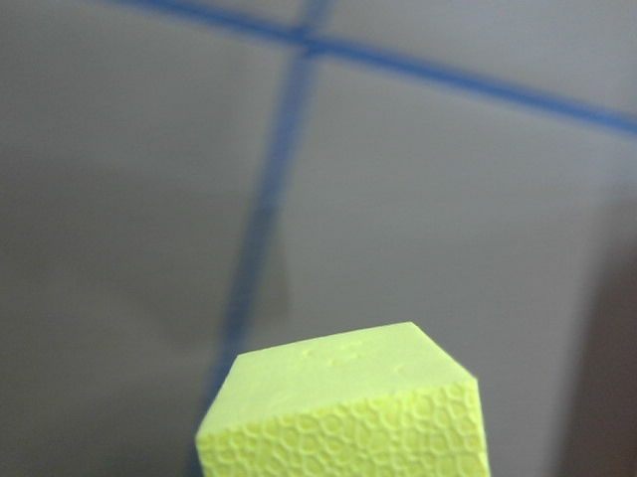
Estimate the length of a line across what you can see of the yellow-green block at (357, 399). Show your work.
Physical size: about 6.8 cm
Opposite edges: (215, 399), (479, 399)
Apparent size = 479 - 215 = 264 px
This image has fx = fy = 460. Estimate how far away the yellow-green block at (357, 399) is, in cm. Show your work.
Distance from the camera = focal length * physical size / apparent size = 460 * 6.8 / 264 = 11.8 cm
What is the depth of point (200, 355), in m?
0.234
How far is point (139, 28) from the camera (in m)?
0.225
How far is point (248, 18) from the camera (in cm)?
23.2
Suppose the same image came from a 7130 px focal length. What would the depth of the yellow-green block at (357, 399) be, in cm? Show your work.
Distance from the camera = focal length * physical size / apparent size = 7130 * 6.8 / 264 = 183.7 cm
